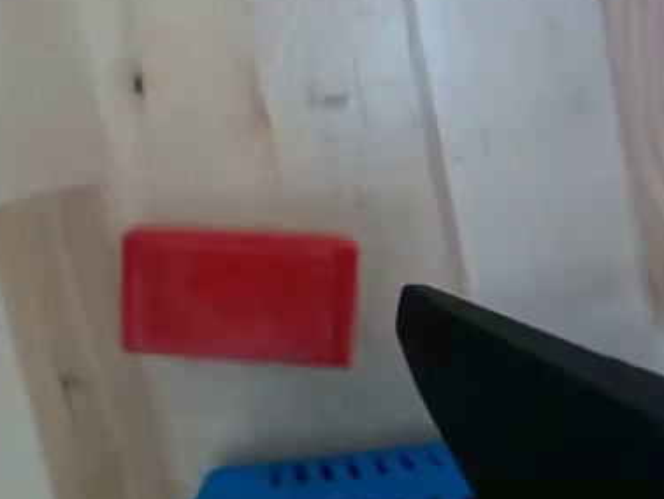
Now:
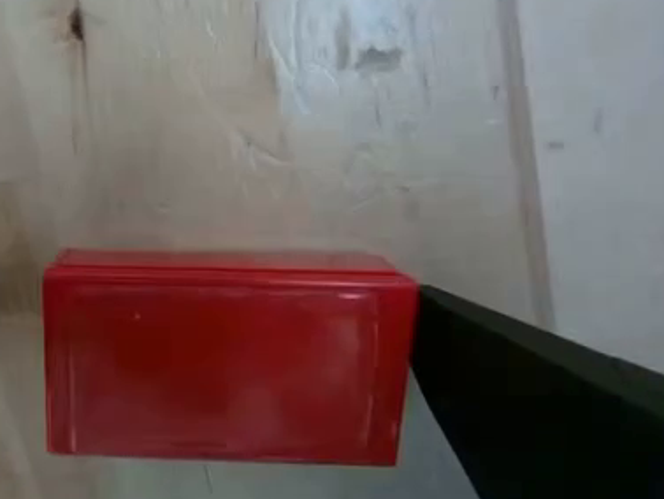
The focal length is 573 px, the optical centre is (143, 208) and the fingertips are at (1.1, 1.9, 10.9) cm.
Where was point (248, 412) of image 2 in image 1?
[250, 328]
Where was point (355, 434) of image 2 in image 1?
[321, 346]
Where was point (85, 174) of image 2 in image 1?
[143, 179]
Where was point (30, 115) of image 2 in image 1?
[108, 142]
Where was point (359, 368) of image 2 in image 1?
[322, 301]
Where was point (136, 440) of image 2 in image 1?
[173, 344]
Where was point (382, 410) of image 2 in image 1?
[338, 330]
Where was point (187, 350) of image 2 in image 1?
[208, 286]
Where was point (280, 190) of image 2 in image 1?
[273, 188]
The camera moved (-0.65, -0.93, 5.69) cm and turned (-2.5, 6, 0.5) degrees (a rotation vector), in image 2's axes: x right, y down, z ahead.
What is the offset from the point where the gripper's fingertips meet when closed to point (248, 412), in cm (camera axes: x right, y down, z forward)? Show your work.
Match in image 1: (250, 328)
Lens distortion: small
Without the rotation = (250, 328) rotated by (2.5, -6, -0.5) degrees = (189, 300)
Disparity in y = 300 − 412 = -112 px
Pixels from centre = 300 − 208 = 92 px
Depth = (focal length × move down − pixels from centre × move ahead) ÷ disparity = (573 × (-0.93) − 92 × 5.69) ÷ (-112) = (-532.89 − 523.48) ÷ (-112) = -1056.37 ÷ (-112) = 9.4 cm
Right of the camera = (x − centre x) × depth ÷ focal length = (248 − 143) × 9.4 ÷ 573 = 1.7 cm
Down from the camera = (y − centre y) × depth ÷ focal length = (412 − 208) × 9.4 ÷ 573 = 3.3 cm
Offset = (right, down, depth) − fingertips = (1.7, 3.3, 9.4) − (1.1, 1.9, 10.9) = (0.6, 1.4, -1.5) cm
Between the fingers? yes
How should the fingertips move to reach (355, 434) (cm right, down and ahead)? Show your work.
Match in image 1: (321, 346)
Lens distortion: small
Without the rotation = (321, 346) rotated by (2.5, -6, -0.5) degrees = (257, 315)
Disparity in y = 315 − 434 = -119 px
Pixels from centre = 315 − 208 = 107 px
Depth = (focal length × move down − pixels from centre × move ahead) ÷ disparity = (573 × (-0.93) − 107 × 5.69) ÷ (-119) = (-532.89 − 608.83) ÷ (-119) = -1141.72 ÷ (-119) = 9.6 cm
Right of the camera = (x − centre x) × depth ÷ focal length = (355 − 143) × 9.6 ÷ 573 = 3.6 cm
Down from the camera = (y − centre y) × depth ÷ focal length = (434 − 208) × 9.6 ÷ 573 = 3.8 cm
Offset = (right, down, depth) − fingertips = (3.6, 3.8, 9.6) − (1.1, 1.9, 10.9) = (2.5, 1.9, -1.3) cm
Between the fingers? maybe
